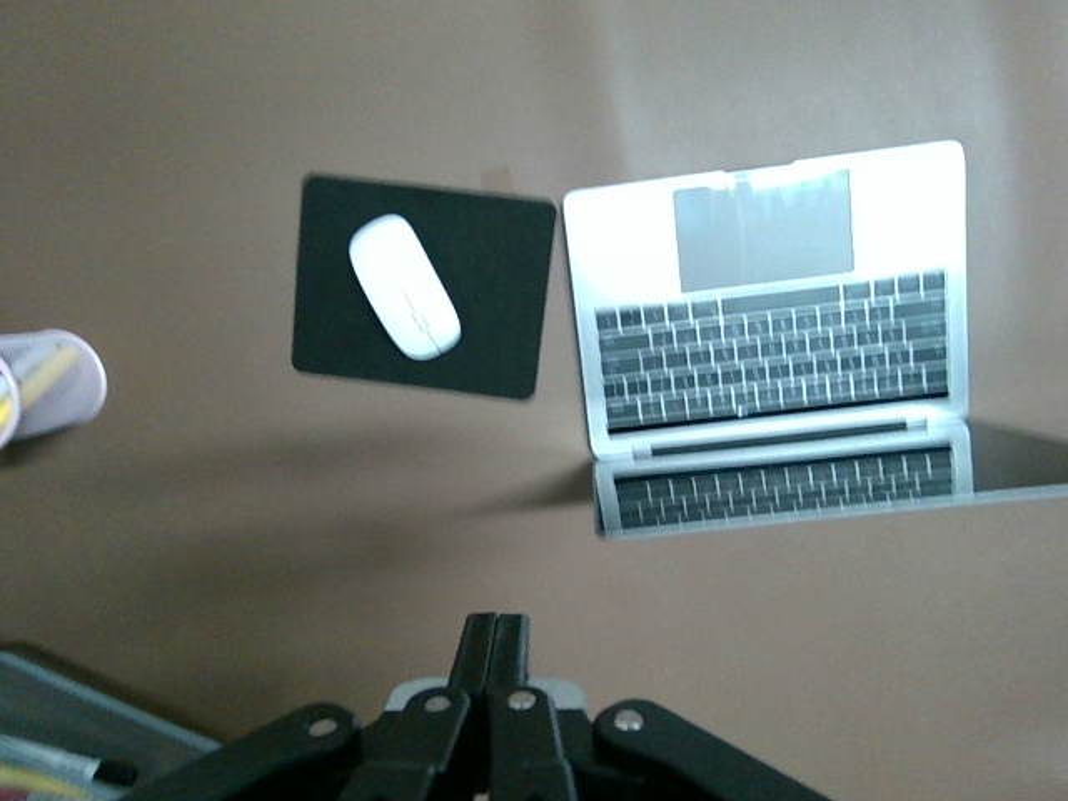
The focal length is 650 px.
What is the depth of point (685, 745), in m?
0.102
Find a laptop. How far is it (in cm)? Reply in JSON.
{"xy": [773, 312], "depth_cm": 50.7}
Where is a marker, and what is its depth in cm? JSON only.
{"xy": [72, 766], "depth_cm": 55.8}
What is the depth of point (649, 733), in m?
0.105
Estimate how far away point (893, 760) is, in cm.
56.7
